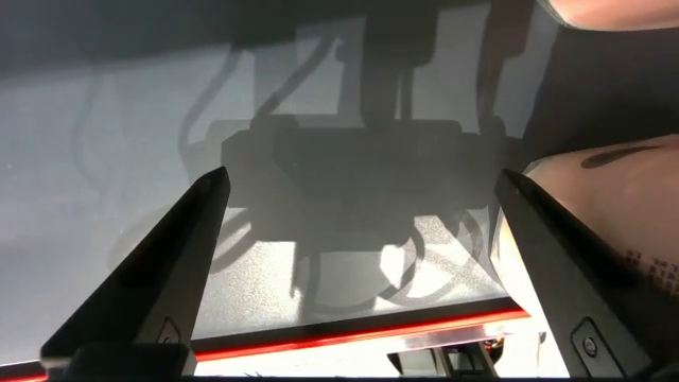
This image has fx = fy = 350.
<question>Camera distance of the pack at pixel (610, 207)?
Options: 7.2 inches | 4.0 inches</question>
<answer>4.0 inches</answer>
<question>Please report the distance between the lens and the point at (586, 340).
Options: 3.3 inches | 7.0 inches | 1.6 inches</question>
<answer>3.3 inches</answer>
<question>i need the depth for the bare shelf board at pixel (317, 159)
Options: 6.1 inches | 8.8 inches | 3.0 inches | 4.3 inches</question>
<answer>6.1 inches</answer>
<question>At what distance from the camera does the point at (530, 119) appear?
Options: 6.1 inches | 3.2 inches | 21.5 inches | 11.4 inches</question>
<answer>6.1 inches</answer>
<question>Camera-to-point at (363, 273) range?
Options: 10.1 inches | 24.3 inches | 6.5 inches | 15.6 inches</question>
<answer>6.5 inches</answer>
